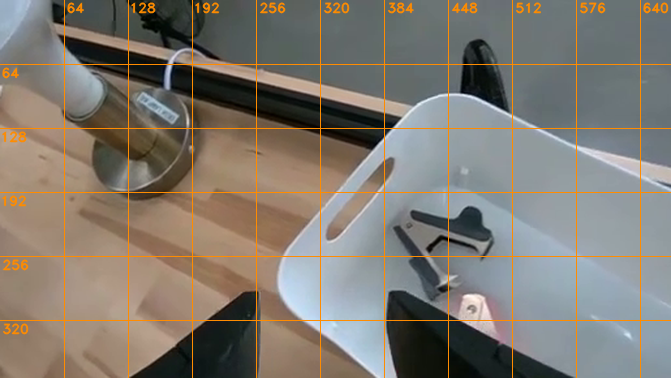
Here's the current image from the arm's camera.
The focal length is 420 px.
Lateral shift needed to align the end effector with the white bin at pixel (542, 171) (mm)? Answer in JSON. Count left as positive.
{"left_mm": -114}
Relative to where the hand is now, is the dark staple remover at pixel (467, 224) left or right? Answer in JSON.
{"value": "right"}
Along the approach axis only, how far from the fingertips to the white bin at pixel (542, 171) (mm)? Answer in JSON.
{"value_mm": 109}
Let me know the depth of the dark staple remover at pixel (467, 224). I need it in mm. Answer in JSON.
{"value_mm": 235}
